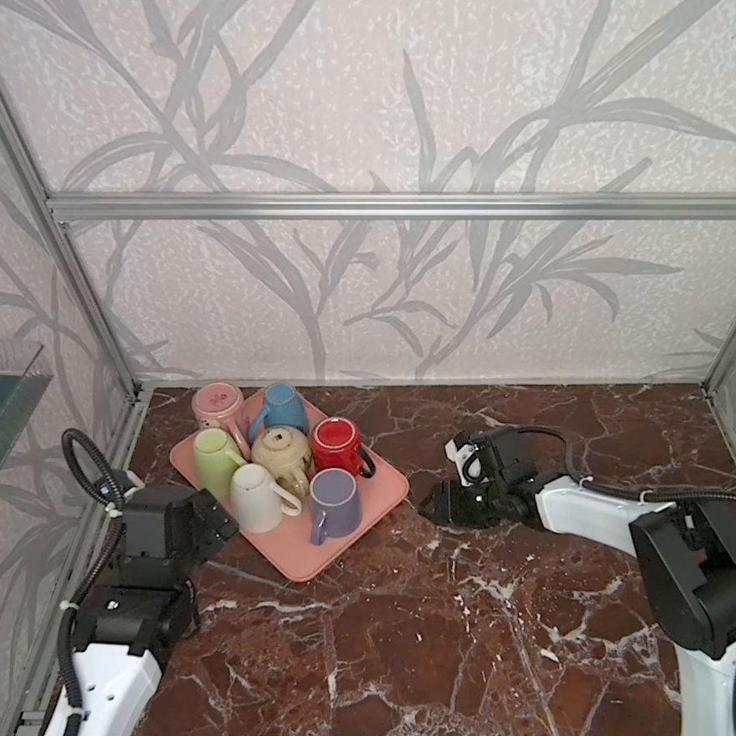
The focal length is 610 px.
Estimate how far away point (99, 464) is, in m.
0.57
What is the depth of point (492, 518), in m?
0.88
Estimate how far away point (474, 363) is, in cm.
124.5
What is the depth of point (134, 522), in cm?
57.1
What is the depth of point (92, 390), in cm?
115.9
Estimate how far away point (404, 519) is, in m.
1.04
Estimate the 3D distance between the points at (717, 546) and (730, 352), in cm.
74.2
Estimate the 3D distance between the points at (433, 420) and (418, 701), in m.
0.53
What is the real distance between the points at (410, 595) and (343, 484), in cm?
20.3
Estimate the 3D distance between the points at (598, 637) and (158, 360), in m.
0.96
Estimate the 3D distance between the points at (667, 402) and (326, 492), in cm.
71.5
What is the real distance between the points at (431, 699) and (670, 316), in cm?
82.7
